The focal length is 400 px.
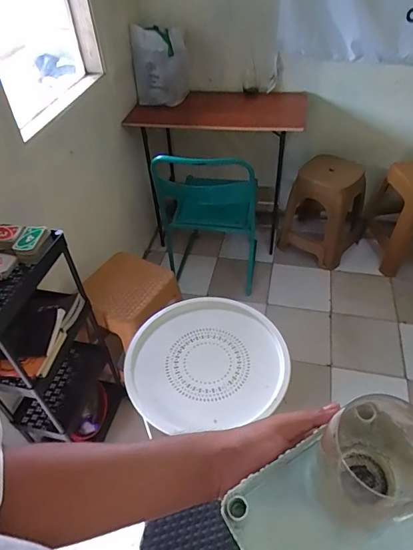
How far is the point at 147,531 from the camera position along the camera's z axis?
850 millimetres

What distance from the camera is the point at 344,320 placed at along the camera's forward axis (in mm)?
1819

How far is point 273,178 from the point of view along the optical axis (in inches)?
80.52

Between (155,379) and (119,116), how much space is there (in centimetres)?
129.9

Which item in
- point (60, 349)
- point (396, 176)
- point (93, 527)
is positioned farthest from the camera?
point (396, 176)

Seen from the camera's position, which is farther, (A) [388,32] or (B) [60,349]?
(A) [388,32]

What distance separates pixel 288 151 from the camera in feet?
6.888

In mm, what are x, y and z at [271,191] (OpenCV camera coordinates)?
(345, -444, 2104)

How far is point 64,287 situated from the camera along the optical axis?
1.178m

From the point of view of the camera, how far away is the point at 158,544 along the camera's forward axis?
0.838m

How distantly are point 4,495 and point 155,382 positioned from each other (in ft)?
2.518

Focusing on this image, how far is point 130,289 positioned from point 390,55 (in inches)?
60.76

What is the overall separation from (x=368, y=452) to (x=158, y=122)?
1846 mm

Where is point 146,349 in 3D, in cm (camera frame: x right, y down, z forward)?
(-17.6, 21.7, 115.9)

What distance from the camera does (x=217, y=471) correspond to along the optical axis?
357 mm

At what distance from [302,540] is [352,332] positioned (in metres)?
1.522

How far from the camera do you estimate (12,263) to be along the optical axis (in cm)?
99.2

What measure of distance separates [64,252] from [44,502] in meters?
0.783

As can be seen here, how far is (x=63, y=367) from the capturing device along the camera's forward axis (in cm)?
134.3

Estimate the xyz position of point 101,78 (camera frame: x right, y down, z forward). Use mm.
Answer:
(-441, -825, 1666)

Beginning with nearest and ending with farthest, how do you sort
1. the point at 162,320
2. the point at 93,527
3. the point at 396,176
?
the point at 93,527 → the point at 162,320 → the point at 396,176

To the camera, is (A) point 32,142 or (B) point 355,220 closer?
(A) point 32,142

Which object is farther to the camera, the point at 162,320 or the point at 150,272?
the point at 150,272
